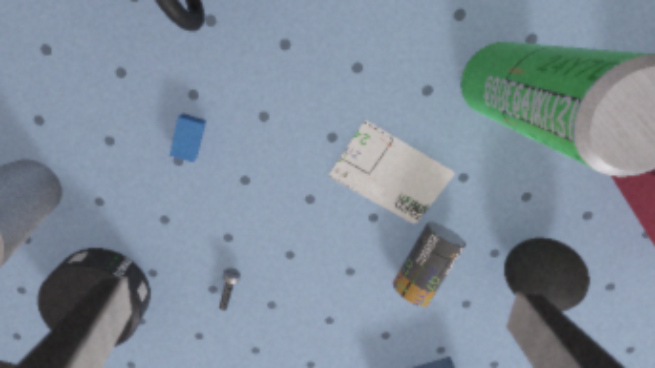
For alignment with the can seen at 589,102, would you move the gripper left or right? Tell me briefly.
From what I can see, right.
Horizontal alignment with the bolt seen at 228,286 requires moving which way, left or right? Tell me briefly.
Easy: left.
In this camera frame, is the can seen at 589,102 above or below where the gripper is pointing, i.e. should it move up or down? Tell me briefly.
Direction: up.
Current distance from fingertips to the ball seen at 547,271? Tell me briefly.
Approximately 26.0 centimetres.
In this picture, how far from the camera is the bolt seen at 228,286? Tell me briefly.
Around 34.3 centimetres.
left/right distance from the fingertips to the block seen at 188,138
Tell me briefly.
About 8.7 centimetres left.
